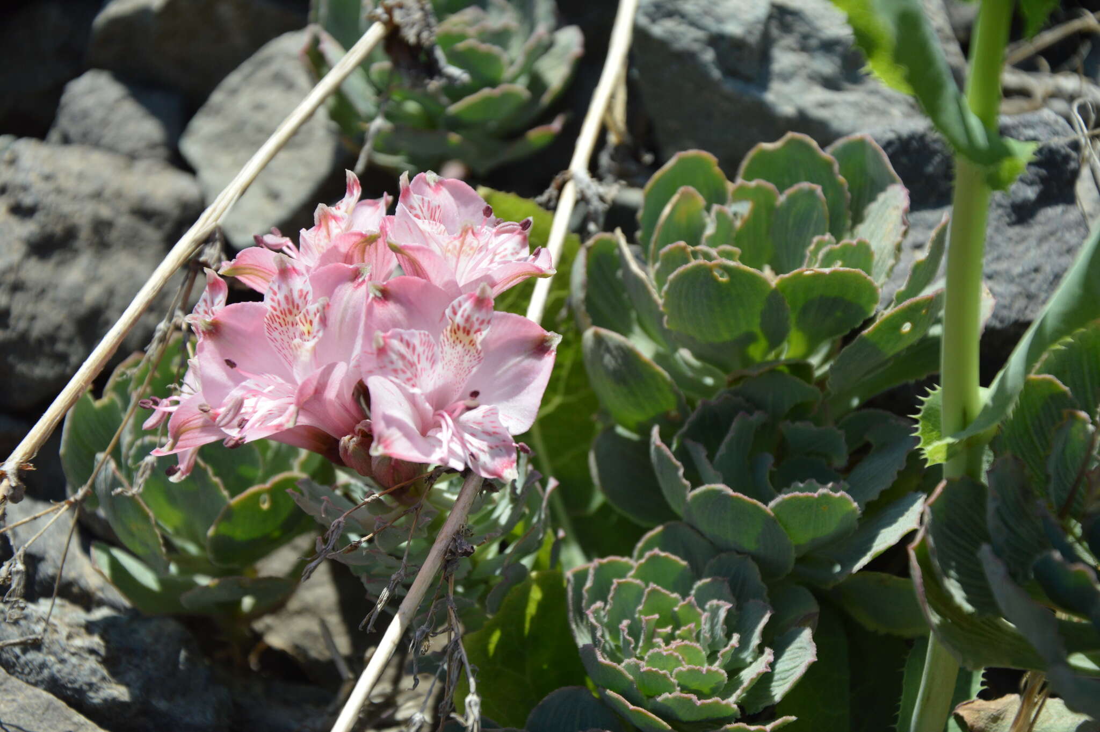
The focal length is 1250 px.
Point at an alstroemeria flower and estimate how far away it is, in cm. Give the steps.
Pixel: (274, 364)
Edge pixels: (157, 454), (369, 285)
Apparent size = √((369 - 157)² + (454 - 285)²) = 271 px
Real size ≈ 6.3 cm
Distance from the camera = focal length · real size / apparent size = 1250 · 6.3 / 271 = 29.1 cm
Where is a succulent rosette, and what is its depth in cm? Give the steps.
Pixel: (689, 635)
Edge pixels: (570, 598), (805, 671)
Apparent size = √((805 - 570)² + (671 - 598)²) = 246 px
Real size ≈ 6.5 cm
Distance from the camera = focal length · real size / apparent size = 1250 · 6.5 / 246 = 33.0 cm
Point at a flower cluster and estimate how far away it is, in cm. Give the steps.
Pixel: (373, 341)
Edge pixels: (149, 404), (551, 272)
Apparent size = √((551 - 149)² + (404 - 272)²) = 423 px
Real size ≈ 9.9 cm
Distance from the camera = focal length · real size / apparent size = 1250 · 9.9 / 423 = 29.3 cm
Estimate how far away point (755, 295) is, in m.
0.340
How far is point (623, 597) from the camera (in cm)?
33.5
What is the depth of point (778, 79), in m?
0.463
